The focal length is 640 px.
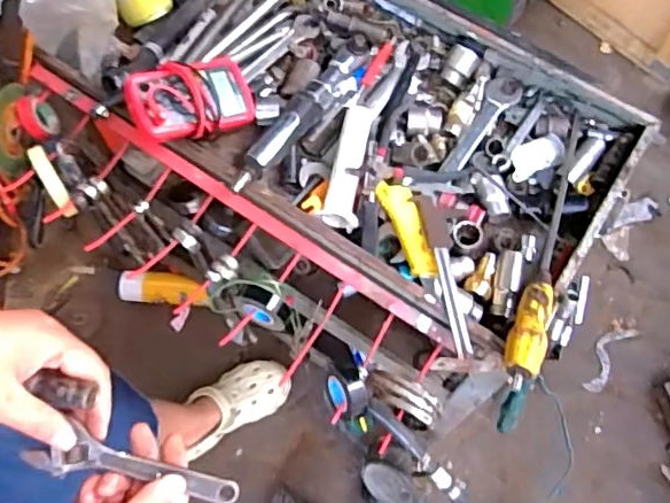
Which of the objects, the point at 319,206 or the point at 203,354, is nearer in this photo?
the point at 319,206

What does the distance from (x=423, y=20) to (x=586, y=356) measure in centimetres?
84.6

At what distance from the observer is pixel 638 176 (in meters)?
1.474

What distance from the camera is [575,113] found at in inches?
30.74

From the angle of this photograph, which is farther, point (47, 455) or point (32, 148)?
point (32, 148)

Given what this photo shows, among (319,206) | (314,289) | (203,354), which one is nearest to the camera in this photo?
(319,206)

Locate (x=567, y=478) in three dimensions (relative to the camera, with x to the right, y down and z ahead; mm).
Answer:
(460, 449, 1236)

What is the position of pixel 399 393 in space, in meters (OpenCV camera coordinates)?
(0.066, 0.144, 0.647)

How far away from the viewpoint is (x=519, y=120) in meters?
0.783

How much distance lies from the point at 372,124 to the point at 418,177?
0.086 meters

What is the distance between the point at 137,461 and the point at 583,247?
47.1 centimetres

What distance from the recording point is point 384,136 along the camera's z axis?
0.738m

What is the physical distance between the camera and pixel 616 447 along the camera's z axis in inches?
49.87

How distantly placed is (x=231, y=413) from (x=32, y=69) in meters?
0.720

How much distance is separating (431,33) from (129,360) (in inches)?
36.71

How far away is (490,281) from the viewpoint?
0.681 meters

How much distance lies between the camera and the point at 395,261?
70.0cm

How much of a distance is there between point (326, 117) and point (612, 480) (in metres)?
0.966

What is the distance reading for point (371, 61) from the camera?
0.807 m

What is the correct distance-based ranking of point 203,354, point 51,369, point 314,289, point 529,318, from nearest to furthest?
point 51,369
point 529,318
point 314,289
point 203,354

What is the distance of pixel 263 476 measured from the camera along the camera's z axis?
1.263 meters

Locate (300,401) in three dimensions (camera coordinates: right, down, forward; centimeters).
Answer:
(-7.0, 30.3, 129.9)

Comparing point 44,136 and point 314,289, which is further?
point 314,289
